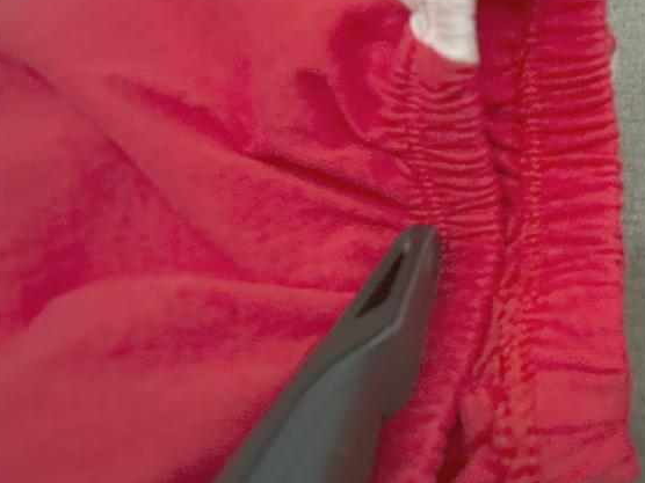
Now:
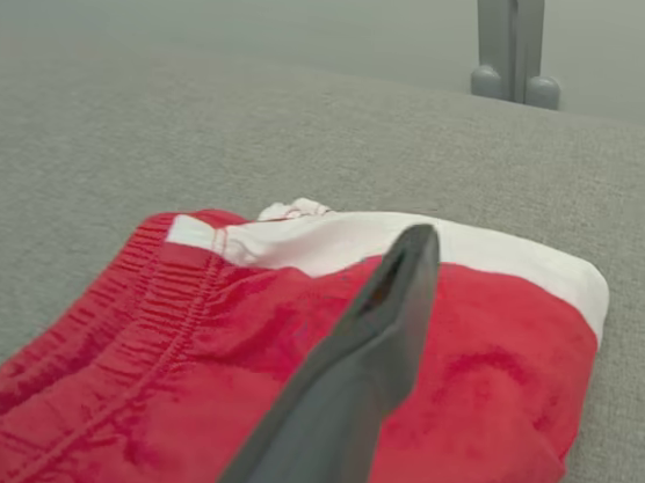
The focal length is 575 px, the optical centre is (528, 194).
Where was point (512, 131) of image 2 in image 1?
out of view
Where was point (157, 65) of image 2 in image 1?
out of view
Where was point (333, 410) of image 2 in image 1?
on the gripper
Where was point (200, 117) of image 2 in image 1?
out of view
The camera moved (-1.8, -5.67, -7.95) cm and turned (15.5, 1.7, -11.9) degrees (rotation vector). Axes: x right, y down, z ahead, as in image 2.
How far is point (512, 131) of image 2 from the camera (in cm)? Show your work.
Match in image 1: out of view, so can't triangulate
Depth by eye ≈ 35.3 cm
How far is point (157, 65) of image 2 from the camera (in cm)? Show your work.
Match in image 1: out of view, so can't triangulate
Depth by eye ≈ 39.2 cm
